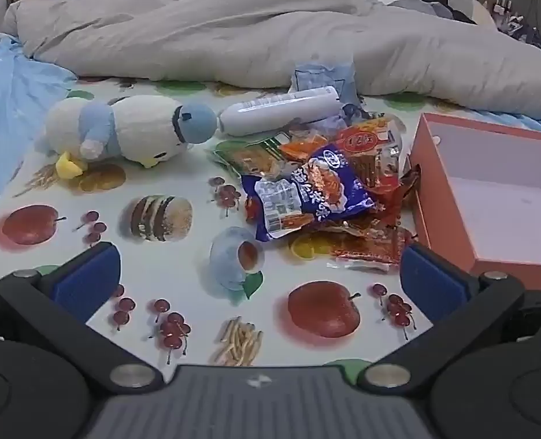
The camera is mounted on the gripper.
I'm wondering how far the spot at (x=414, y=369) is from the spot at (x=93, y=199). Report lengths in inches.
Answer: 23.8 inches
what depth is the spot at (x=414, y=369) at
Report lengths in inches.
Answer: 2.6 inches
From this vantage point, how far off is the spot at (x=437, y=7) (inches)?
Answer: 53.3 inches
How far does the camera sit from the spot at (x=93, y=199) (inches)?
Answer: 23.6 inches
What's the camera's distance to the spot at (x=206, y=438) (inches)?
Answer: 2.1 inches
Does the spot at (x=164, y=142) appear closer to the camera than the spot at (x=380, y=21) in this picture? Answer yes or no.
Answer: Yes
